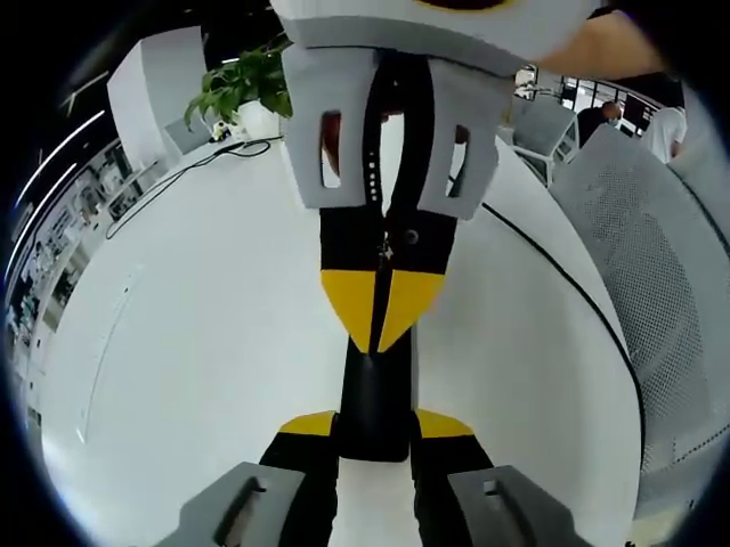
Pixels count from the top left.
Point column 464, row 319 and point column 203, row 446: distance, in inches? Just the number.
8.2
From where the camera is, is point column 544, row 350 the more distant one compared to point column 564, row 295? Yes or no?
No.
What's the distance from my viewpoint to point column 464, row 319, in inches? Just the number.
6.3
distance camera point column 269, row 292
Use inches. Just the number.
7.3
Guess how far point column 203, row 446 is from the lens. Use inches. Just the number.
4.3
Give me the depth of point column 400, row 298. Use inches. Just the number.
3.8
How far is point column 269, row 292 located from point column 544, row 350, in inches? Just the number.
8.6
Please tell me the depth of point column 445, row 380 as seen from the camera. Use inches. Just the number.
5.4
